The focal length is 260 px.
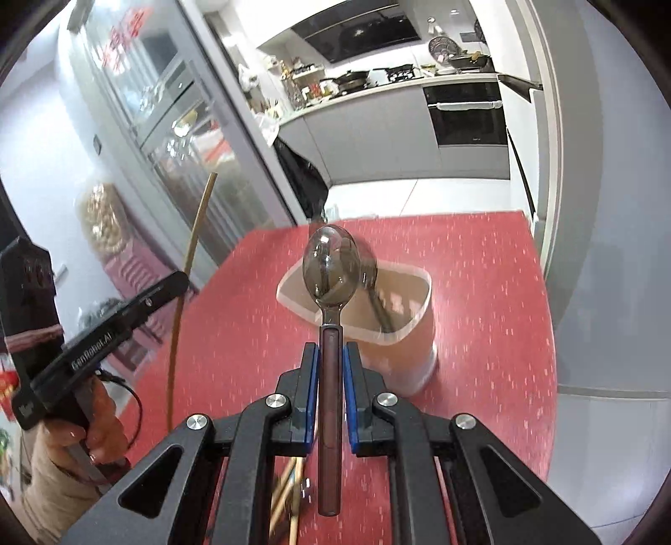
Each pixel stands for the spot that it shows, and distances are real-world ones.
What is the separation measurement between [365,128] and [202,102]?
1559mm

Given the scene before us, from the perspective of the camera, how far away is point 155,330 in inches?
52.86

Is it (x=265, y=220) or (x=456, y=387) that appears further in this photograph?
(x=265, y=220)

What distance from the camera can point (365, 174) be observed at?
2.060 meters

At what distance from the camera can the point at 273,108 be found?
6.549 feet

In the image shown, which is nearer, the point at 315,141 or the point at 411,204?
the point at 411,204

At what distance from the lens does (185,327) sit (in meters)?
0.551

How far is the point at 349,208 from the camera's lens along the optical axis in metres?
1.882

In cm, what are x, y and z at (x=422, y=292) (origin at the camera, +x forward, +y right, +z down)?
(23.0, 8.7, 0.6)

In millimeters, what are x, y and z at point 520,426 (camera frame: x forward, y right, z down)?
(184, 200, 146)

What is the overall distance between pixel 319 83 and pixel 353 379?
2661 millimetres

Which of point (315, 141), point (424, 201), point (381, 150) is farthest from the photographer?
point (315, 141)

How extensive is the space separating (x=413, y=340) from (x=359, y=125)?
200.5 cm

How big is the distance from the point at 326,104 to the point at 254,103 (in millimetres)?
807

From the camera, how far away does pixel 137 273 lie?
1.217 m

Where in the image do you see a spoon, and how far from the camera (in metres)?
(331, 273), 0.143 metres

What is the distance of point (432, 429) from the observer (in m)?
0.068

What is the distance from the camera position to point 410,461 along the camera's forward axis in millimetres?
53
